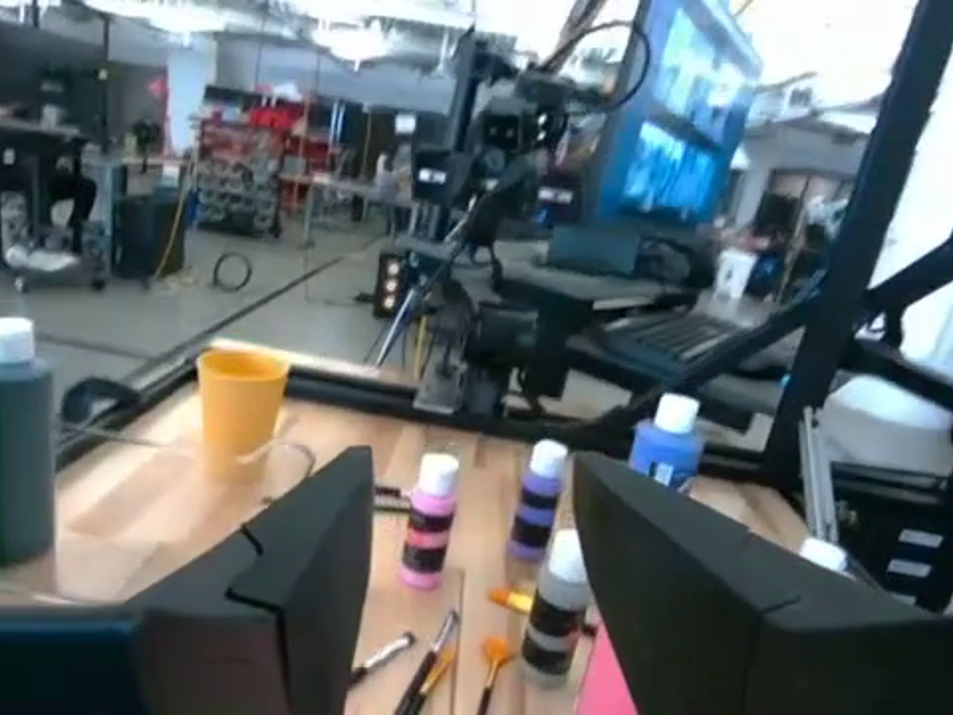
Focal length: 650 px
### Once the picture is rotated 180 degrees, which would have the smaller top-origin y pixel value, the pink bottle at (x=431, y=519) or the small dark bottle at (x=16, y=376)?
the pink bottle

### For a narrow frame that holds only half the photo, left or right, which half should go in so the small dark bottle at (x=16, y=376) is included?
left

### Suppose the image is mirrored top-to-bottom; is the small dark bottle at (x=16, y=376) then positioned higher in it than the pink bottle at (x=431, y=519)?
no

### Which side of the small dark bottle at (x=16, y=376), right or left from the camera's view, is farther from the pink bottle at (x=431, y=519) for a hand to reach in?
left

